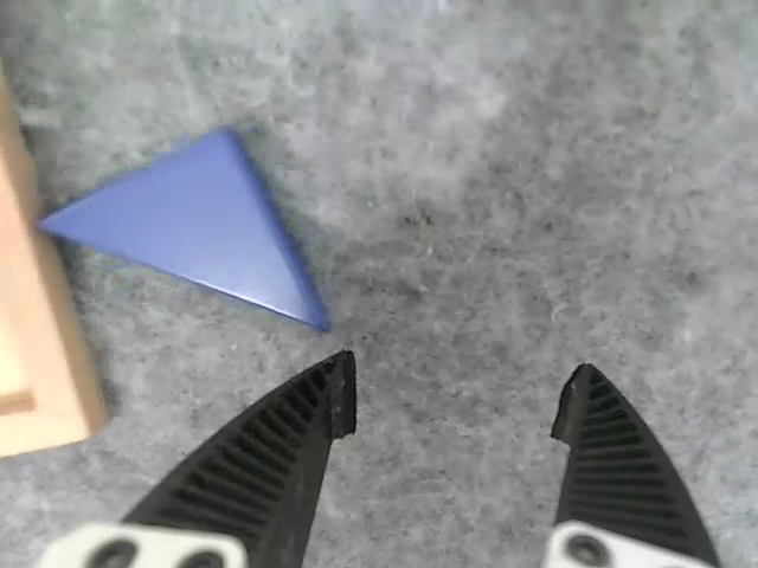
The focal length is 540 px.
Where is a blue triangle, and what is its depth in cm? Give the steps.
Position in the image: (194, 225)
Edges: (184, 278), (235, 135)
Apparent size = sqrt((235 - 184)^2 + (278 - 135)^2) = 152 px
Actual size ≈ 3.4 cm
Distance from the camera = focal length * actual size / apparent size = 540 * 3.4 / 152 = 12.1 cm
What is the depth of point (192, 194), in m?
0.118
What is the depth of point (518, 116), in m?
0.123
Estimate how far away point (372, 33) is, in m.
0.120
